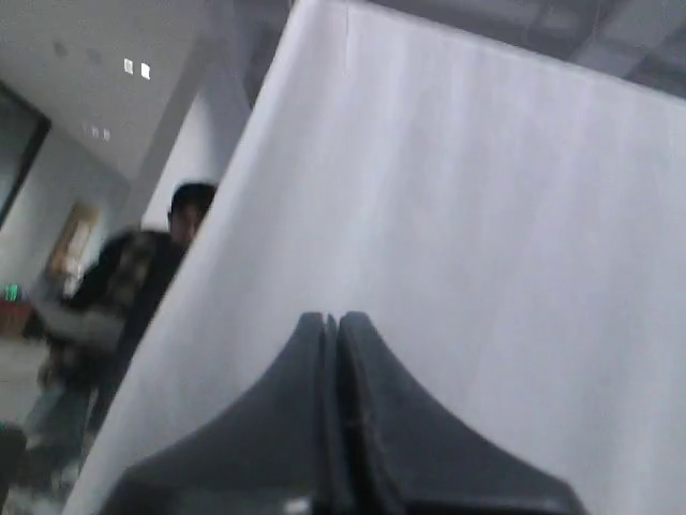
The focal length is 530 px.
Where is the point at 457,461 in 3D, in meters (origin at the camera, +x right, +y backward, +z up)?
(0.013, -0.061, -0.026)

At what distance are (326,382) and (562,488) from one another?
4.3 centimetres

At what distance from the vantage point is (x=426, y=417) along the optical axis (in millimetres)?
73

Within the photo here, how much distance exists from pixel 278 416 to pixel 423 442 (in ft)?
0.066

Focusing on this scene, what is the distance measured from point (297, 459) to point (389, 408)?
0.066 ft

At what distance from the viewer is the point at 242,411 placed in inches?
2.97

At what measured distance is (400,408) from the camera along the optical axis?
0.076m

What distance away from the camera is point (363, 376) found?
0.087 m

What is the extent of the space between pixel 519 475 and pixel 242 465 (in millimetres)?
30

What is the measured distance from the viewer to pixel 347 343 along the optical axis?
101 mm

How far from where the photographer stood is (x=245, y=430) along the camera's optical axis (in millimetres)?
69

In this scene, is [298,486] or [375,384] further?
[375,384]

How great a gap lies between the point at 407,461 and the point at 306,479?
1.2 cm

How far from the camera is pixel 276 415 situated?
0.073m

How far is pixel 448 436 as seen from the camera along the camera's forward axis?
0.223 feet

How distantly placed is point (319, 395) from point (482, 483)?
0.102 ft

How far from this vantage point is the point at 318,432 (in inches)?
2.72

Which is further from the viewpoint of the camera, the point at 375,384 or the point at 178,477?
the point at 375,384

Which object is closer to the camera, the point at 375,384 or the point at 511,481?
the point at 511,481

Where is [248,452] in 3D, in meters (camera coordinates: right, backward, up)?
(-0.011, -0.062, -0.026)

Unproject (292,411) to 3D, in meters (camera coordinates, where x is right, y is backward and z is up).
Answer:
(-0.007, -0.074, -0.025)
